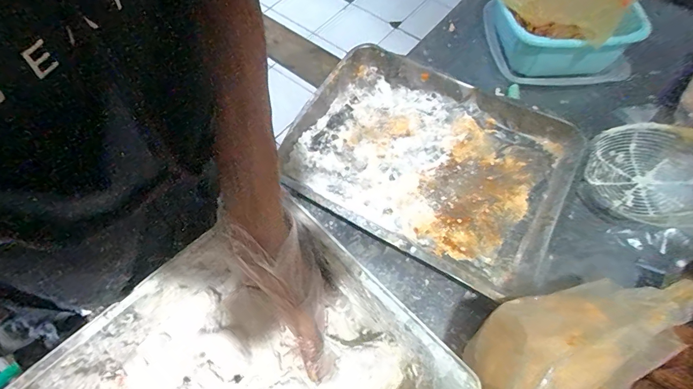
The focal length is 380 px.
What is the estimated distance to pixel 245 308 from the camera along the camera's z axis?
36.9cm

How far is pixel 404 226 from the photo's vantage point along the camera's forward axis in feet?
1.686

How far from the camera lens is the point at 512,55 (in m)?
0.609

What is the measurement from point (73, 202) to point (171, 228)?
0.073m

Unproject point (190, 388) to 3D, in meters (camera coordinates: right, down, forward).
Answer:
(-0.131, 0.163, 0.321)

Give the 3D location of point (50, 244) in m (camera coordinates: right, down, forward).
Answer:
(-0.224, 0.038, 0.290)

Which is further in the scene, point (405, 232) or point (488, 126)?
point (488, 126)

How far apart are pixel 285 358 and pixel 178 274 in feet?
0.422

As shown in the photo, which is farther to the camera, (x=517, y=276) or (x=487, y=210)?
(x=487, y=210)

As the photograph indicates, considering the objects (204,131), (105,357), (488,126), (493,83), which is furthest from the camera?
(493,83)

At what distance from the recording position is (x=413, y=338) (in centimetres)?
32.7

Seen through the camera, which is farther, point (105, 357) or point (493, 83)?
point (493, 83)

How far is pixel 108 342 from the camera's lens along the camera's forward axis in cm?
33.9

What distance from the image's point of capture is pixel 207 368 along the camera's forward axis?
1.110ft

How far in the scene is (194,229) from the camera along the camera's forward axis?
328 mm

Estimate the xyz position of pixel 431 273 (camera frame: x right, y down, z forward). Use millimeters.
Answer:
(110, 102, 495)

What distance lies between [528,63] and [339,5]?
190.2cm

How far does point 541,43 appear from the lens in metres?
0.543

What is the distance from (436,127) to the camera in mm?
591

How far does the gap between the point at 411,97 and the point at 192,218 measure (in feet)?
1.342

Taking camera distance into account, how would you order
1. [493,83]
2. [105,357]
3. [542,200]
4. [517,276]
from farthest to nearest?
1. [493,83]
2. [542,200]
3. [517,276]
4. [105,357]

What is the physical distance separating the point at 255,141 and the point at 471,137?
37.3 cm

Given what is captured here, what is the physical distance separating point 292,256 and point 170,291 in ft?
0.423
